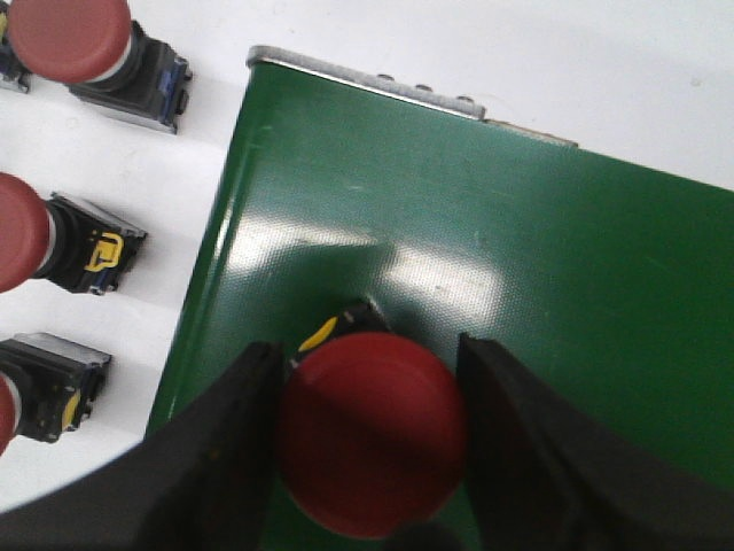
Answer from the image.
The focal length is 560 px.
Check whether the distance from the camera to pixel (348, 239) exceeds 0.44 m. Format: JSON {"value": false}
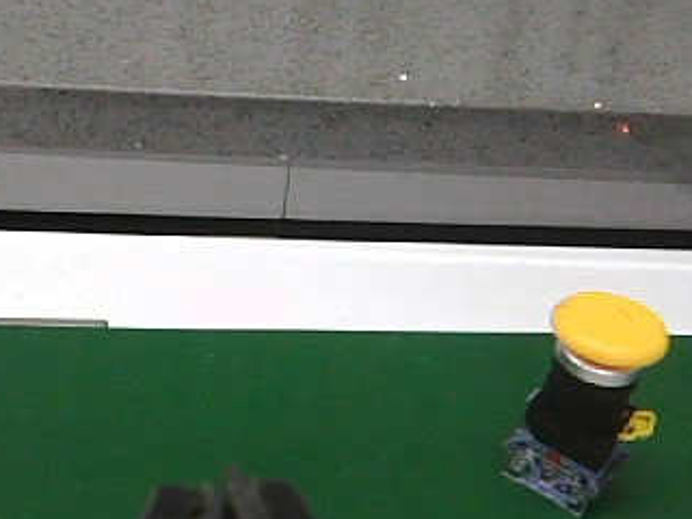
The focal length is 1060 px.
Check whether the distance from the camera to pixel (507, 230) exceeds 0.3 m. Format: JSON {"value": true}
